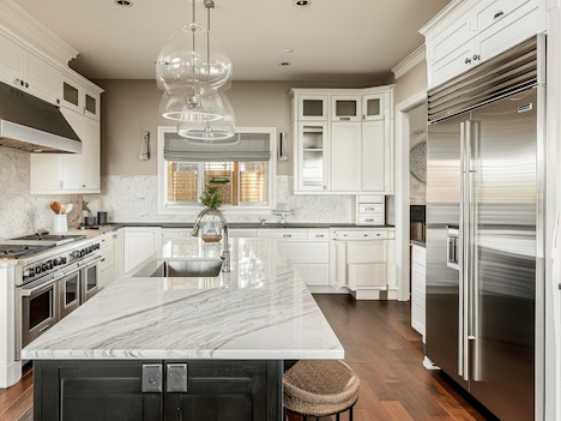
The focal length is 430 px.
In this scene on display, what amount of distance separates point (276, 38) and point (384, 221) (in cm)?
287

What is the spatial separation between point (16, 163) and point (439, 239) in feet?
12.7

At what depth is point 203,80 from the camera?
239 centimetres

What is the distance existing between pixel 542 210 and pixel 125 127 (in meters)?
5.19

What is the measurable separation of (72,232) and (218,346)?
13.5 feet

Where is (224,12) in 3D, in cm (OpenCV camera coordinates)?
(-50, -176, 380)

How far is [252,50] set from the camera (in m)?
4.85

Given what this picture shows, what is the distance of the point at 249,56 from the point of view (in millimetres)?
5046

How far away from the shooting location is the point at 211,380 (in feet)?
4.37

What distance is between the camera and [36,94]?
3.80m

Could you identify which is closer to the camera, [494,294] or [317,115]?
[494,294]

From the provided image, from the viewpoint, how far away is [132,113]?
591cm

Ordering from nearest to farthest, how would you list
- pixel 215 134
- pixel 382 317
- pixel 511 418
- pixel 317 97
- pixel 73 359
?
pixel 73 359
pixel 511 418
pixel 215 134
pixel 382 317
pixel 317 97

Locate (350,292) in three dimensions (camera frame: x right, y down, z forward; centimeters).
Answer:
(93, 110, 590)

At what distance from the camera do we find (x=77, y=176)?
4.79 m

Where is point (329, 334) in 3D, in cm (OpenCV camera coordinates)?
(16, 41, 143)

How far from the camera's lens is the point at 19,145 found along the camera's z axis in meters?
3.65

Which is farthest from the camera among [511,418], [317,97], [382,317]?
[317,97]

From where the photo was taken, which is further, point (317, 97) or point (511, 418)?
point (317, 97)

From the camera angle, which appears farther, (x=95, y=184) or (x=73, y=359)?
(x=95, y=184)

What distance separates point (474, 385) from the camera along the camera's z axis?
278 cm

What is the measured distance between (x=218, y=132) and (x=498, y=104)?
1834 mm

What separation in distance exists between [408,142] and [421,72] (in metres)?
0.91
